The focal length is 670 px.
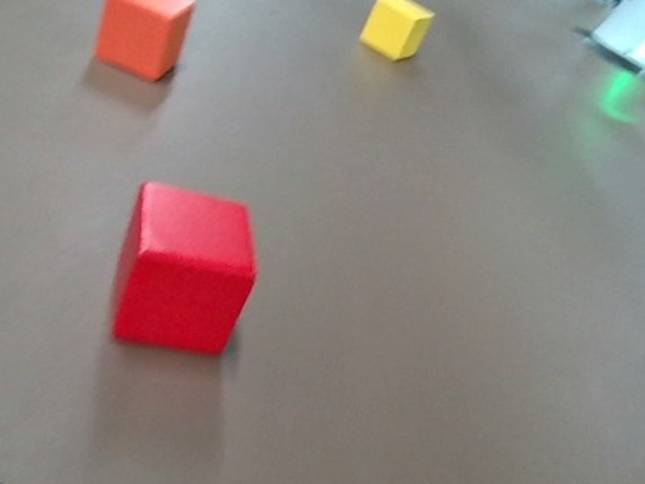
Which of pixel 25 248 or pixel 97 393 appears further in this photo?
pixel 25 248

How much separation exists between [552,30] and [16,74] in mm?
1050

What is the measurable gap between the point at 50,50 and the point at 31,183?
162mm

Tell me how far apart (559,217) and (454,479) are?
12.92 inches

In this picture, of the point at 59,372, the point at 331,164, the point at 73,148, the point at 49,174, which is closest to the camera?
the point at 59,372

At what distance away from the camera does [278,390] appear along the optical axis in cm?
28.4

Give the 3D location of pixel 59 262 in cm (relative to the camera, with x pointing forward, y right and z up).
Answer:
(28.8, -11.8, -0.9)

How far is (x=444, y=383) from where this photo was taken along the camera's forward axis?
33.4 centimetres

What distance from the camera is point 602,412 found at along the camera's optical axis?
369 mm

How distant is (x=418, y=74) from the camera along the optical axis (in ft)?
2.348

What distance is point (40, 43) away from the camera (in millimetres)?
444

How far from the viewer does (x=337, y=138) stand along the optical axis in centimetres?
51.0

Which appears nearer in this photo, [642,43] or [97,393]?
[97,393]

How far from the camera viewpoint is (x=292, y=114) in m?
0.513

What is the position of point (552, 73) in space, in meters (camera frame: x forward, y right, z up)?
(0.966, 0.316, 0.234)

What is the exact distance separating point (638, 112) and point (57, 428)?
0.945 m

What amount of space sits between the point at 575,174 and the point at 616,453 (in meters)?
0.365

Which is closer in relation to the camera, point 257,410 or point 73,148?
point 257,410

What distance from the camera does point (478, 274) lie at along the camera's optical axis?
432 millimetres

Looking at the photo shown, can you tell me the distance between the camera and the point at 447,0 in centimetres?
109.2

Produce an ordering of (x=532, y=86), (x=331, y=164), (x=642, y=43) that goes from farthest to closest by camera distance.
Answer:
(x=642, y=43) > (x=532, y=86) > (x=331, y=164)

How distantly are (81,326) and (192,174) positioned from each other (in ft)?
0.481

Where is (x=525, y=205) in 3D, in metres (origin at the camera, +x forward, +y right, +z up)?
(0.552, 0.160, 0.029)
